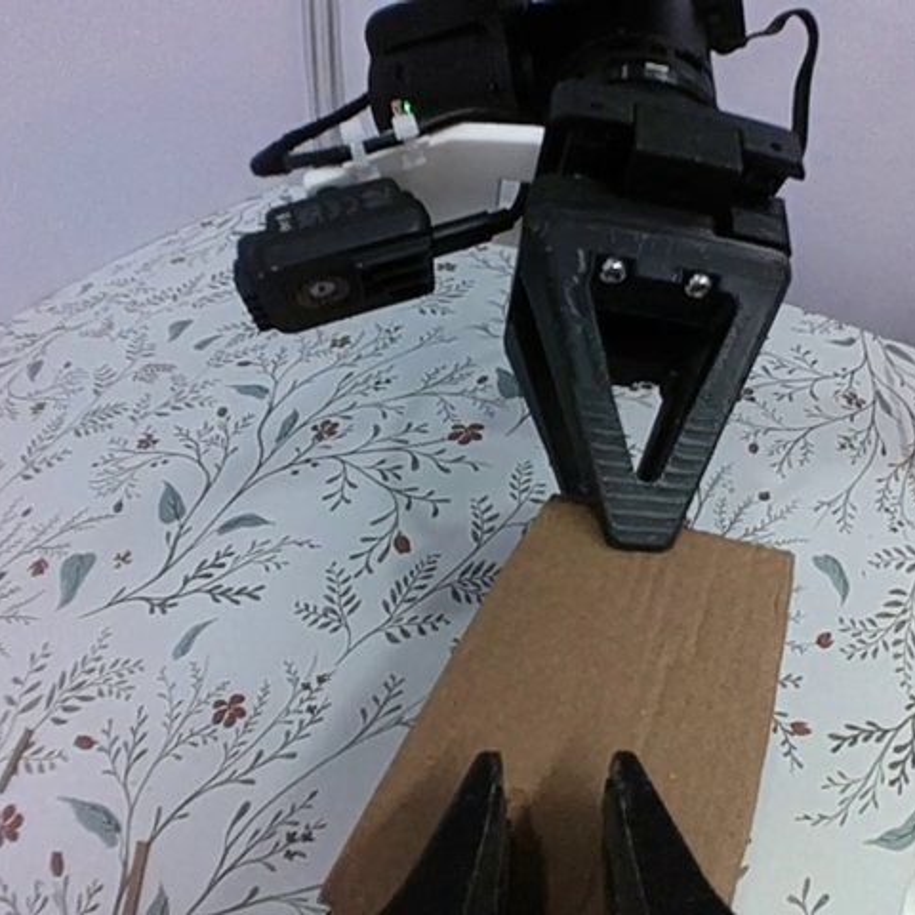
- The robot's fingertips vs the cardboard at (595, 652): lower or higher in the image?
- lower
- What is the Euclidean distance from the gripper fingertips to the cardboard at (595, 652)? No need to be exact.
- 3 cm
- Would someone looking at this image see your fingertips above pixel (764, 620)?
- no
